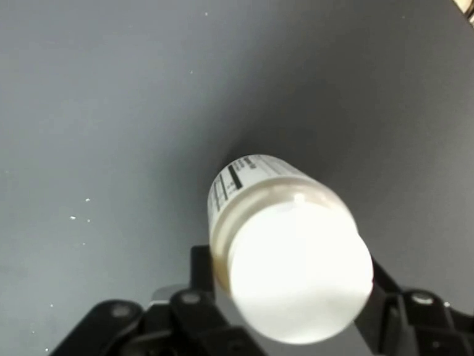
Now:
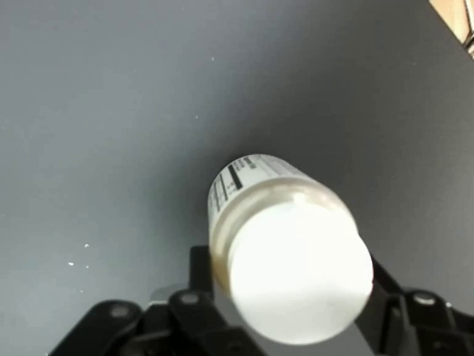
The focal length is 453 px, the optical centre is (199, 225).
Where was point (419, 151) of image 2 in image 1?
[407, 104]
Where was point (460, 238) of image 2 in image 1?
[447, 189]
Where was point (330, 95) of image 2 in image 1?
[321, 48]
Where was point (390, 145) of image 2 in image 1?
[379, 98]
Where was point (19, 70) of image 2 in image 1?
[19, 27]
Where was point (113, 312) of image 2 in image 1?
on the gripper
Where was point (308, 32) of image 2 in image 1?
out of view
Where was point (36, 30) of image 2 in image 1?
out of view
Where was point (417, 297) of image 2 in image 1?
on the gripper
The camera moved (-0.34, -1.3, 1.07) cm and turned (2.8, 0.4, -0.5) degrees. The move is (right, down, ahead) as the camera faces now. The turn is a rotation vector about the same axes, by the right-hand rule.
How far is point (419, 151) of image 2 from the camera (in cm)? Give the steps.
Match in image 1: (407, 104)
Lens distortion: small
With the camera's turn undone = (407, 104) rotated by (-2.8, -0.4, 0.5) degrees = (402, 130)
Disparity in y = 130 - 151 = -21 px
Pixels from centre = 130 - 225 = -95 px
Depth = (focal length × move down - pixels from centre × move ahead) / disparity = (453 × (-1.3) - (-95) × 1.07) / (-21) = (-588.9 - (-101.65)) / (-21) = -487.25 / (-21) = 23.2 cm
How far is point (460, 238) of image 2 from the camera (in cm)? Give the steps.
Match in image 1: (447, 189)
Lens distortion: small
With the camera's turn undone = (447, 189) rotated by (-2.8, -0.4, 0.5) degrees = (442, 213)
Disparity in y = 213 - 238 = -25 px
Pixels from centre = 213 - 225 = -12 px
Depth = (focal length × move down - pixels from centre × move ahead) / disparity = (453 × (-1.3) - (-12) × 1.07) / (-25) = (-588.9 - (-12.84)) / (-25) = -576.06 / (-25) = 23.0 cm
